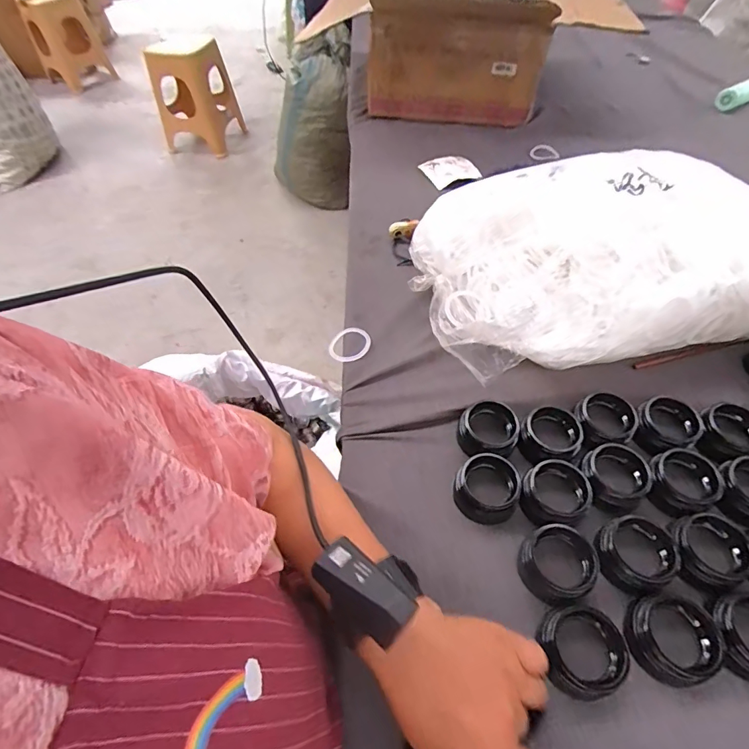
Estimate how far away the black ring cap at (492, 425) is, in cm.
49.4
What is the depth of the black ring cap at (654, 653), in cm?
36.9
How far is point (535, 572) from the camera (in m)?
0.387
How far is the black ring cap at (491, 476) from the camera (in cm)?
45.6
